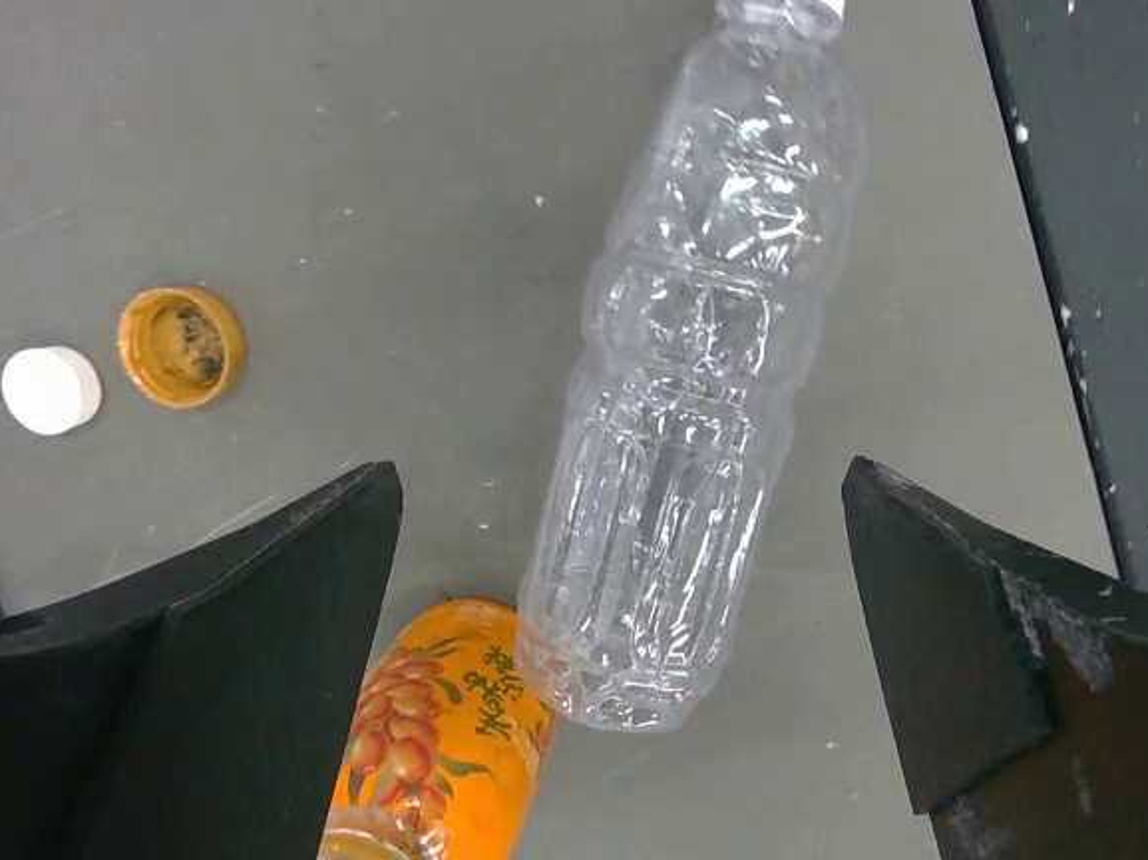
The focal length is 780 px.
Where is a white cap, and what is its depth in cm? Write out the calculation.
Location: (52, 391)
Edge pixels: (2, 391), (100, 391)
Size in pixels = 100 − 2 = 98 px
Physical size ≈ 3.5 cm
Distance = focal length × physical size / size in pixels = 780 × 3.5 / 98 = 27.9 cm
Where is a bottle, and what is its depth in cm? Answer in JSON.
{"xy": [450, 731], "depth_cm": 20.9}
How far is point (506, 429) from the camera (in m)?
0.26
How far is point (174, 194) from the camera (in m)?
0.26
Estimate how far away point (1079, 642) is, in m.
0.07
